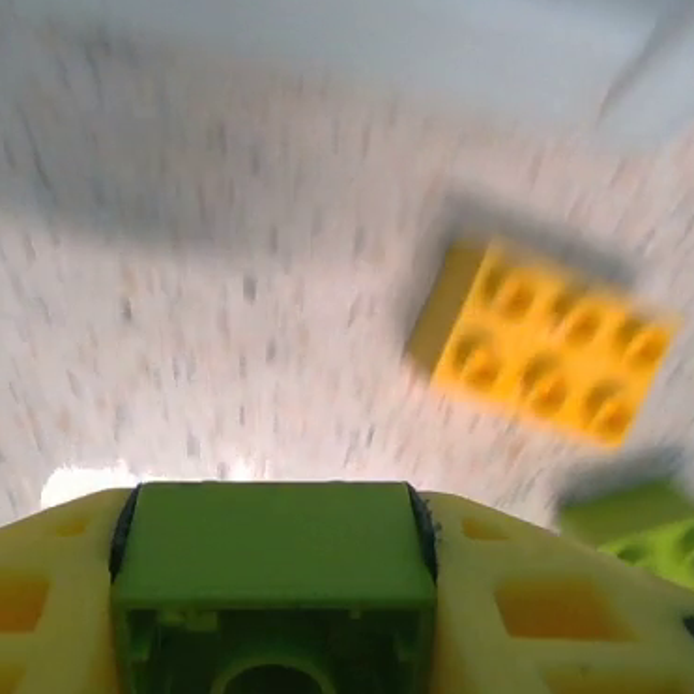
Q1. Working left-to-right across the frame, which of the studded green brick located at x=653, y=528 and the orange-yellow brick located at x=513, y=332 gets handled last, the orange-yellow brick located at x=513, y=332 or the studded green brick located at x=653, y=528?
A1. the studded green brick

Q2. In a y-up frame laid over the photo, is the y component of the offset vector from the studded green brick located at x=653, y=528 toward the orange-yellow brick located at x=513, y=332 positive or negative?
A2. positive

Q3. Passing an item from the spot of the orange-yellow brick located at x=513, y=332 to the spot of the studded green brick located at x=653, y=528, which image direction does it move: right or left?
A3. right

